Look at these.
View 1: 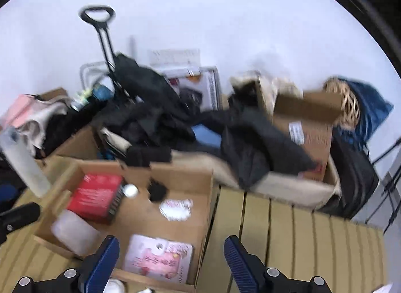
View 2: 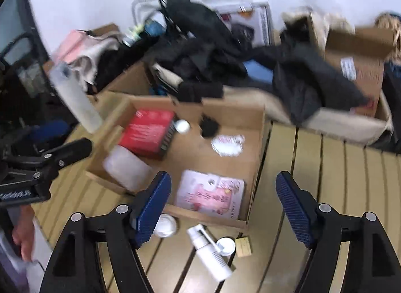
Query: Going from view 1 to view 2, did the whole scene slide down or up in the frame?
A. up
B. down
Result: A
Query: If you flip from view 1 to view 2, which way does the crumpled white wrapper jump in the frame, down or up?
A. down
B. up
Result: B
